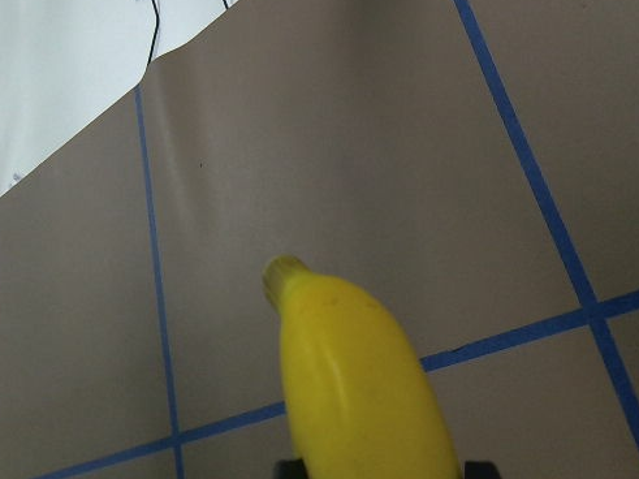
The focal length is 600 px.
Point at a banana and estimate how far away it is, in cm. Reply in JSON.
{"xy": [363, 411], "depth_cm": 14.1}
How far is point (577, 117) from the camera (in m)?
0.388
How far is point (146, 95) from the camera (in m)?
0.703
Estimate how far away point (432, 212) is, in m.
0.440
